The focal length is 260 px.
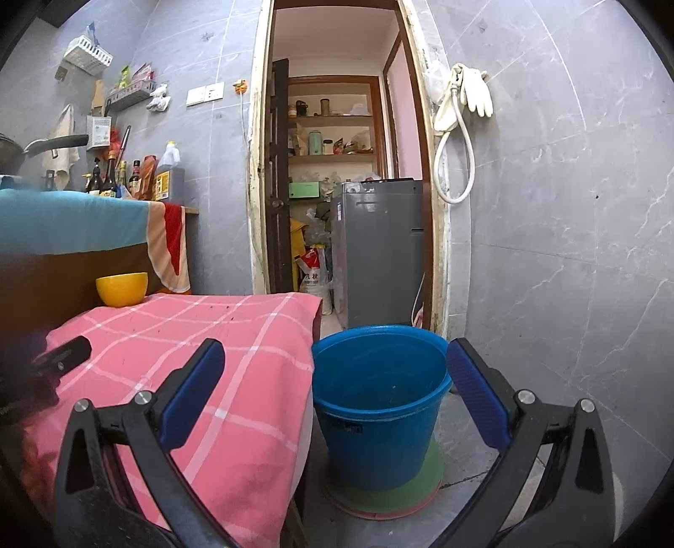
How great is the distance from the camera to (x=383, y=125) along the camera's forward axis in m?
1.933

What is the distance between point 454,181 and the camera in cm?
87.4

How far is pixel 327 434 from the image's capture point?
343mm

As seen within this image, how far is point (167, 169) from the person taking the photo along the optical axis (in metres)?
0.683

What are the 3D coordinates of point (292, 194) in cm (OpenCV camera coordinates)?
(-30.7, -56.0, 191.8)

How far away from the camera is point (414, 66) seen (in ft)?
2.808

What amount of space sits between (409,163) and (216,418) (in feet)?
5.863

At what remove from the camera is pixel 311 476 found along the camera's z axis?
478 mm

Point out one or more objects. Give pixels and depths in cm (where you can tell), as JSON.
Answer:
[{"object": "blue bucket", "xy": [378, 405]}, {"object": "grey washing machine", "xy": [378, 252], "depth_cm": 128.4}]

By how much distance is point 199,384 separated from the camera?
0.080 meters

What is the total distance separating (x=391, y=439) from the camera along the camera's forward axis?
297 mm

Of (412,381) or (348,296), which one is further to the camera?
(348,296)

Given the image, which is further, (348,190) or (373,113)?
(373,113)

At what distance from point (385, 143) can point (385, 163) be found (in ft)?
0.590

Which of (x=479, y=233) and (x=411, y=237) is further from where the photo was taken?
(x=411, y=237)

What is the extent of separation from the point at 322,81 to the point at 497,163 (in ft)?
6.178

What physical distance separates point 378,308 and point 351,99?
1.910 meters

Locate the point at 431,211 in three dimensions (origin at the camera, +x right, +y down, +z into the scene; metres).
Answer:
(0.393, -0.223, 0.962)
